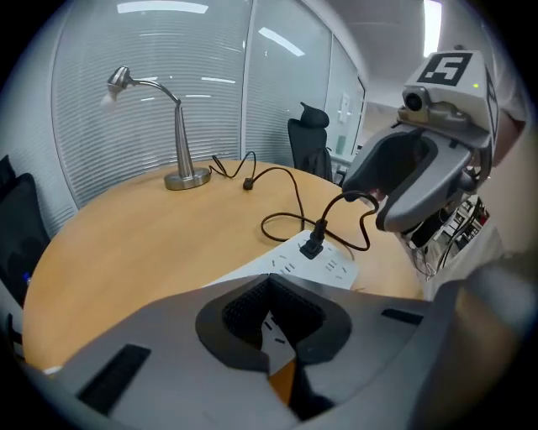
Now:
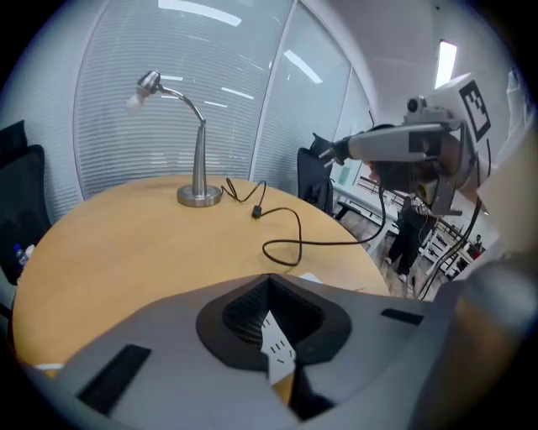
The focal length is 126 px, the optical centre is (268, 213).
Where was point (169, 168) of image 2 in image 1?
[158, 162]
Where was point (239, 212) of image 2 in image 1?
[229, 187]
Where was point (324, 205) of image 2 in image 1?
[323, 174]
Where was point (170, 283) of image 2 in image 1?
[156, 262]
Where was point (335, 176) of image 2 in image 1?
[332, 146]
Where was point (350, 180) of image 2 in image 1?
[348, 149]
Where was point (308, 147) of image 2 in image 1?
[297, 118]
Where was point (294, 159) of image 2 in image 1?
[285, 133]
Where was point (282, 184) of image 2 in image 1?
[277, 160]
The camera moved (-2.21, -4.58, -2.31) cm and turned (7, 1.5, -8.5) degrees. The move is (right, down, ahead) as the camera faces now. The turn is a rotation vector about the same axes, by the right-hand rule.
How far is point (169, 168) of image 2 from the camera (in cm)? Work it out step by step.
Same point in image 1: (158, 162)
Lens distortion: too large to triangulate
Estimated depth ≈ 56.9 cm
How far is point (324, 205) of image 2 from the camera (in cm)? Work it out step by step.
Same point in image 1: (323, 174)
Lens distortion: small
Corrected for the turn = (323, 174) rotated by (-7, -1.5, 8.5) degrees = (322, 199)
Parallax in y = 199 − 205 = -6 px, too small to triangulate
Estimated depth ≈ 98.0 cm
